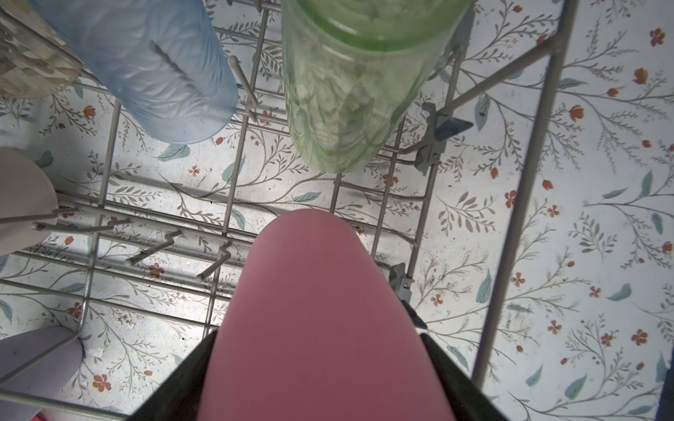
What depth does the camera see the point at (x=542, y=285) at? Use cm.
27.6
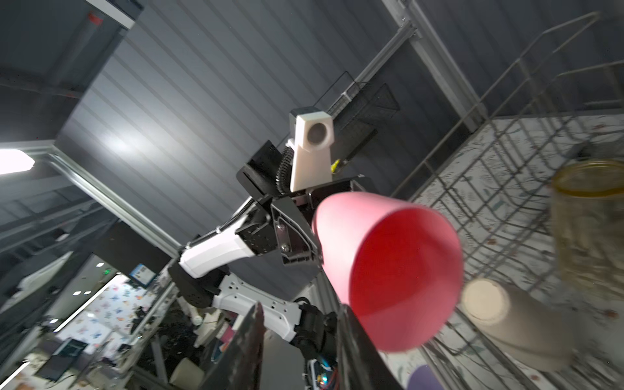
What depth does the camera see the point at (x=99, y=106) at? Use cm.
63.2
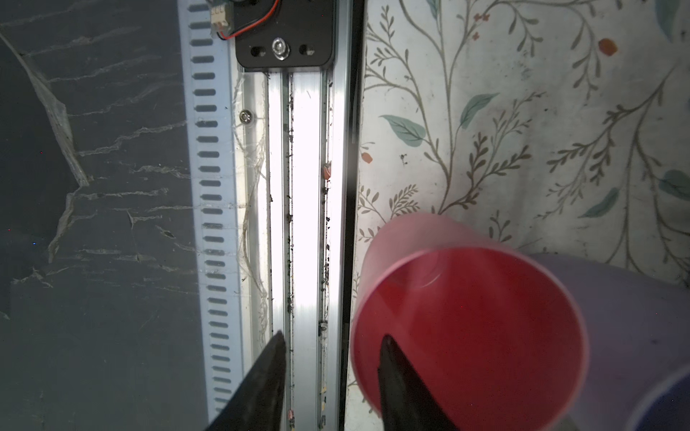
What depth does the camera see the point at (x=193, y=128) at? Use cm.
19.3
